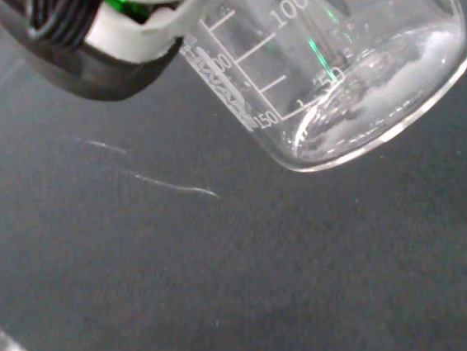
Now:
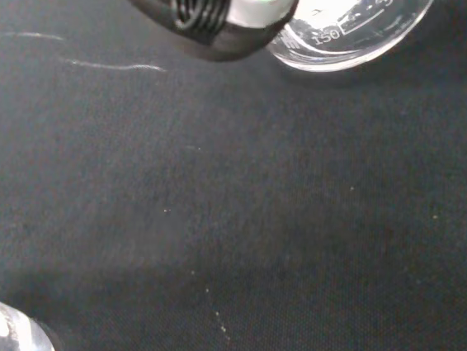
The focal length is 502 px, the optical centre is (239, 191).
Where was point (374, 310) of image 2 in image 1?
out of view
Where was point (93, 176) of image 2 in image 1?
[152, 281]
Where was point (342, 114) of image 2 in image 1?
[373, 260]
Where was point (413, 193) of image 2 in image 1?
[432, 339]
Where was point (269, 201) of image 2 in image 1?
[310, 328]
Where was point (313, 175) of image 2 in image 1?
[348, 310]
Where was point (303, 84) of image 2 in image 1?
[340, 229]
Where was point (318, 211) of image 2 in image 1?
[352, 342]
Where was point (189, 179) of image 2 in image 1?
[239, 297]
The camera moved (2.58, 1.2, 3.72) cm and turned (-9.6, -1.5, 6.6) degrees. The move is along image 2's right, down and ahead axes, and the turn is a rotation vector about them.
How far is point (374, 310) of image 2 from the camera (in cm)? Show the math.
In image 1: out of view, so can't triangulate
Depth by eye ≈ 12.5 cm
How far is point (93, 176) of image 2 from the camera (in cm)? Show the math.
In image 1: (152, 281)
Lens distortion: small
Without the rotation = (152, 281) rotated by (9.6, 1.5, -6.6) degrees = (173, 204)
Shift in x = 173 - 93 = 80 px
Pixels from centre = 173 - 239 = -66 px
Depth = (focal length · move right - pixels from centre · move ahead) / shift = (502 · 2.58 - (-66) · 3.72) / 80 = (1295.16 - (-245.52)) / 80 = 1540.68 / 80 = 19.3 cm
